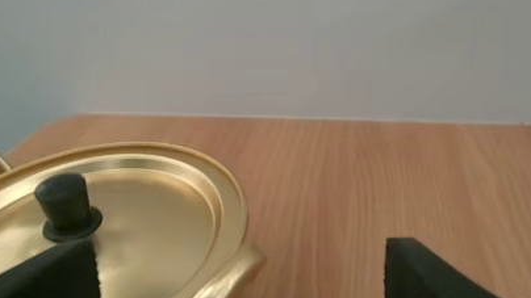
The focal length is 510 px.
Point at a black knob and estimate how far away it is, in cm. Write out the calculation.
Location: (69, 204)
Opposite edges: (42, 212), (89, 202)
Size in pixels = √((89 - 42)² + (212 - 202)²) = 48 px
Physical size ≈ 2.2 cm
Depth = focal length × physical size / size in pixels = 510 × 2.2 / 48 = 23.4 cm
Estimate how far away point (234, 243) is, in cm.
22.8
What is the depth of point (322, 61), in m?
0.477
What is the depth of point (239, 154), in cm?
45.2
